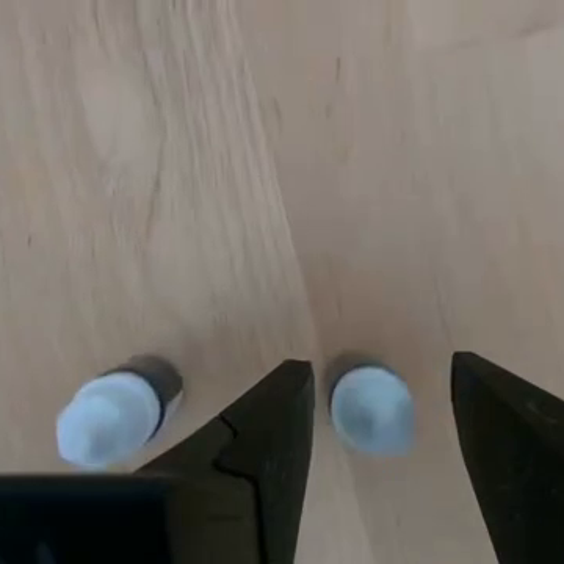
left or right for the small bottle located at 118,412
left

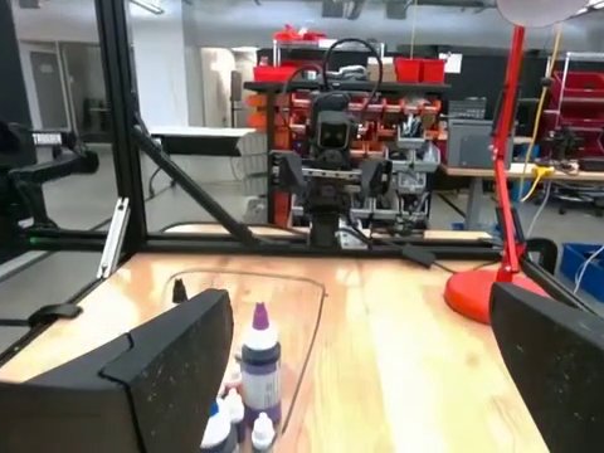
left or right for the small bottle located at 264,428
left

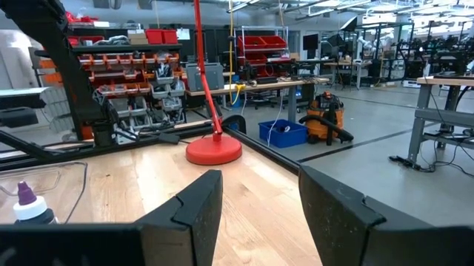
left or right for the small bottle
left

